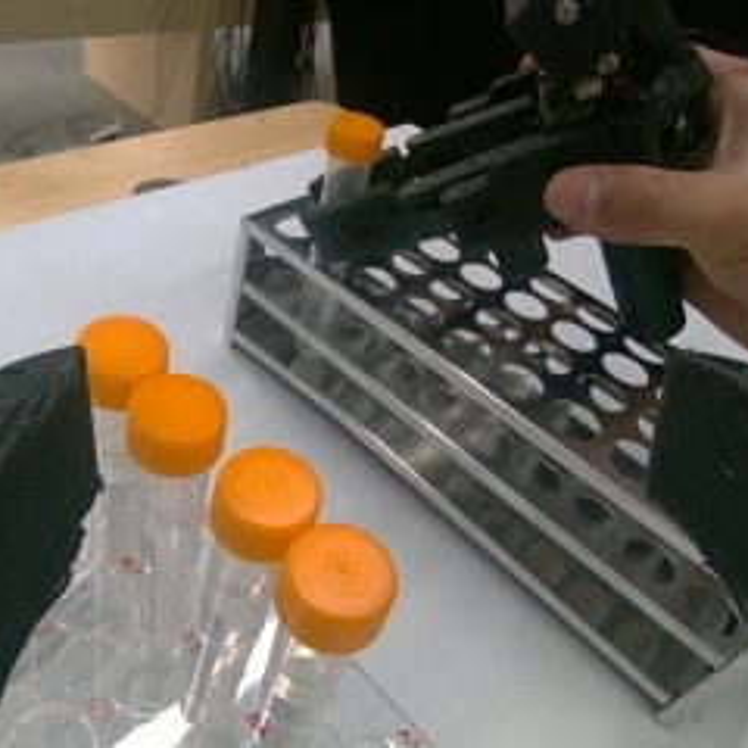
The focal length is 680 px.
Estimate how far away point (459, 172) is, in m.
0.227
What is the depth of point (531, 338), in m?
0.265
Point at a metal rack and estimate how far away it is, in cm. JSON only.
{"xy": [478, 369], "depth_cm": 24.6}
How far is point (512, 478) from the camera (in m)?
0.248
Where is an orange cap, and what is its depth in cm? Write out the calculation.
Pixel: (338, 587)
Edges: (322, 648), (352, 527)
Size in pixels = sqrt((352 - 322)^2 + (648 - 527)^2) = 125 px
True size: about 2.2 cm
Depth = focal length * true size / size in pixels = 680 * 2.2 / 125 = 12.0 cm
